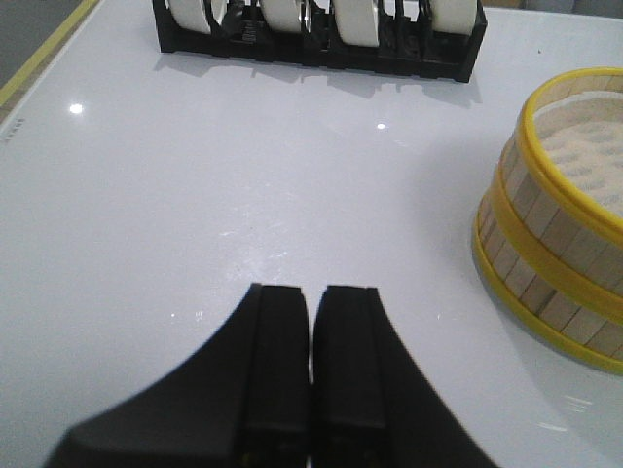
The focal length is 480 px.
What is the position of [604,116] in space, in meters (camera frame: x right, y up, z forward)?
(0.247, 0.081, 0.407)

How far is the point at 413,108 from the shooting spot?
1.896 feet

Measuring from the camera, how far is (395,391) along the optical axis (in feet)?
0.26

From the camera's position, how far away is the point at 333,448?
0.241 ft

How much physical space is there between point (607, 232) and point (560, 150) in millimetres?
119

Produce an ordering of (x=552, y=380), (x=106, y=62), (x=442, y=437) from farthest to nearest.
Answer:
(x=106, y=62) > (x=552, y=380) > (x=442, y=437)

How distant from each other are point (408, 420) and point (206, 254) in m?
0.36

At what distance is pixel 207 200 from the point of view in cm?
45.6

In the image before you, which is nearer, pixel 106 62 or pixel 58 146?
pixel 58 146

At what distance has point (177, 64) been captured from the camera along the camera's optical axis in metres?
0.61

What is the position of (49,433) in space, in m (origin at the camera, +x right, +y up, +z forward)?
(-0.171, -0.143, 0.312)

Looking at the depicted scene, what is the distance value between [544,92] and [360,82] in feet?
0.93

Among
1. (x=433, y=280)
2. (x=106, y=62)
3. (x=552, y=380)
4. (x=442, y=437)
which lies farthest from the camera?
(x=106, y=62)

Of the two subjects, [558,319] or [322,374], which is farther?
[558,319]

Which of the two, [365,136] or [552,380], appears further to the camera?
[365,136]

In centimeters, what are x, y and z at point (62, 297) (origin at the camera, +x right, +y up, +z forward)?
(-19.7, -6.7, 37.9)

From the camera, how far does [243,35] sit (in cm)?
64.3

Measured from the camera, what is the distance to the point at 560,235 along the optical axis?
0.32 metres

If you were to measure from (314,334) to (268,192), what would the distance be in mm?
370

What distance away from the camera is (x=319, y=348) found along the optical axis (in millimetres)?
92

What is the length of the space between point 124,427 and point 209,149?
458mm

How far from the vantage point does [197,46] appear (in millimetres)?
625

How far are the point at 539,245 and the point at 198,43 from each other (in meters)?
0.48
